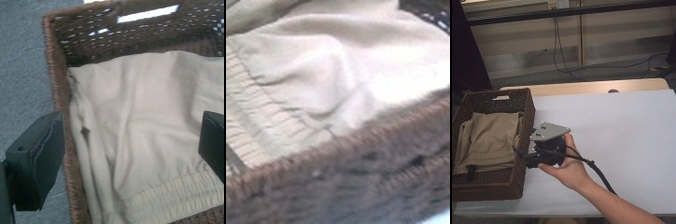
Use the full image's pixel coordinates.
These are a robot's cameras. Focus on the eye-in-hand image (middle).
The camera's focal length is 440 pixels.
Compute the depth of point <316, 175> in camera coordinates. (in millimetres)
Around 181 mm.

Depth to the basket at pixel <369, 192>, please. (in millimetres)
Around 214 mm.

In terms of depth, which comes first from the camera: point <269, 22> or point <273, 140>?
Point <273, 140>.

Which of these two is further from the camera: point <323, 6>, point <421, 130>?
Point <323, 6>.

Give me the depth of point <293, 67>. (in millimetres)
Around 343 mm.

